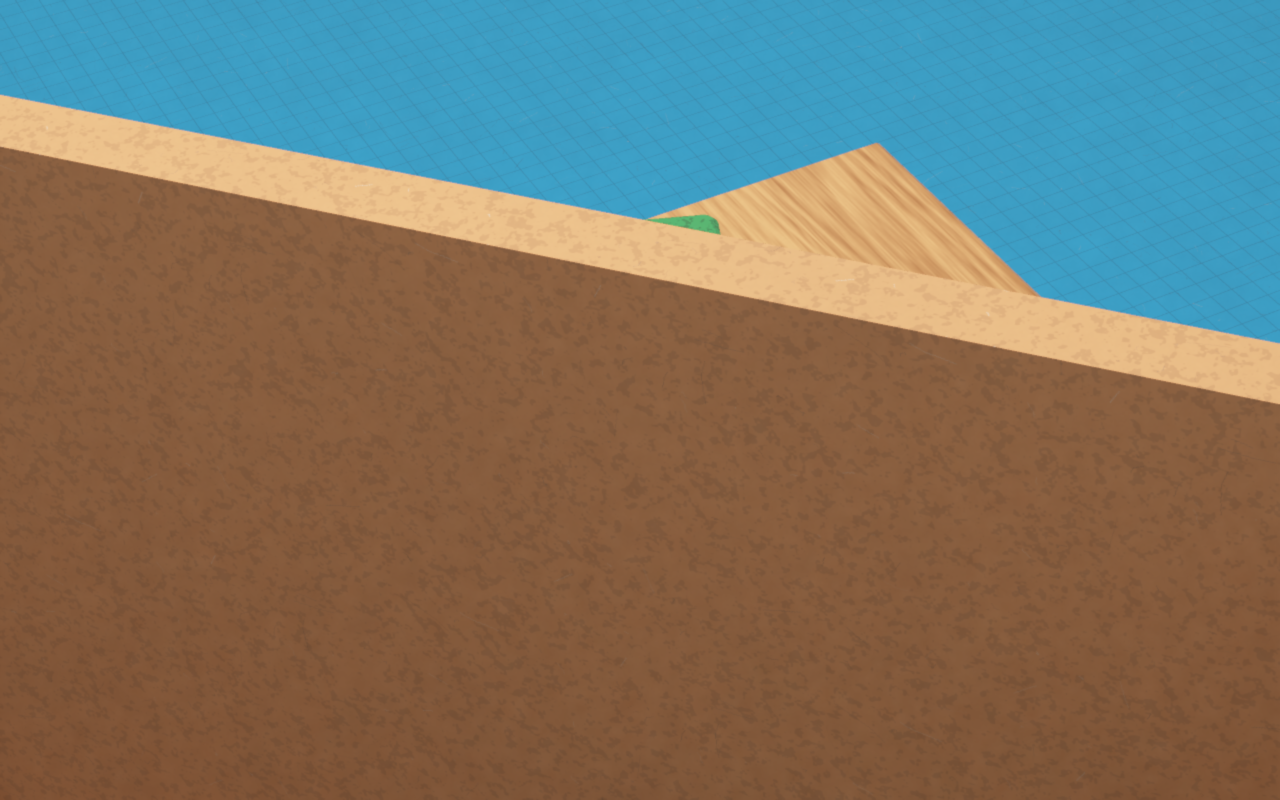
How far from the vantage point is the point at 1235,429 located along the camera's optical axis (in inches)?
10.86

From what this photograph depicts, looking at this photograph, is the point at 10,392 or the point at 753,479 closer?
the point at 753,479

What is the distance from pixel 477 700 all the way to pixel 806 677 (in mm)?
50

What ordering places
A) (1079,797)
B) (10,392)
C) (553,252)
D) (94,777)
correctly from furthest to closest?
(94,777)
(10,392)
(1079,797)
(553,252)

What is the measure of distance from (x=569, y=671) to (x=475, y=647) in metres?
0.013

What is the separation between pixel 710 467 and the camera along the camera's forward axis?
30.8 centimetres

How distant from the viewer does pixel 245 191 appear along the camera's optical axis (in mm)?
310

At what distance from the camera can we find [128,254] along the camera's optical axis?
32.3cm

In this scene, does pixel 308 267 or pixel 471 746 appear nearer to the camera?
pixel 308 267

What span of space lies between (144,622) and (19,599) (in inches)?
0.82

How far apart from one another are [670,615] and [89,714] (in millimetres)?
105

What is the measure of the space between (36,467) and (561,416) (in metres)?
0.084

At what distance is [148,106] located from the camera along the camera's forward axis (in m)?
2.040

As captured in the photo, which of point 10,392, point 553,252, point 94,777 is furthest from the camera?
point 94,777

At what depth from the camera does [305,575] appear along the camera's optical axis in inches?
13.70

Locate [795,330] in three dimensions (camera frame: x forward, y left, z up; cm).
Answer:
(29.0, -1.7, 0.8)

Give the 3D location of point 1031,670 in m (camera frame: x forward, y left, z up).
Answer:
(0.309, -0.046, -0.032)

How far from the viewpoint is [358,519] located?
13.27 inches

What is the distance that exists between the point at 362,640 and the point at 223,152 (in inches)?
2.85

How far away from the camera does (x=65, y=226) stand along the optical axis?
0.324 m

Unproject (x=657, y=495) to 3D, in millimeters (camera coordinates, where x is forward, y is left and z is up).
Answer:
(314, -2, -11)

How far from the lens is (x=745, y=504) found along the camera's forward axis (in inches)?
12.18
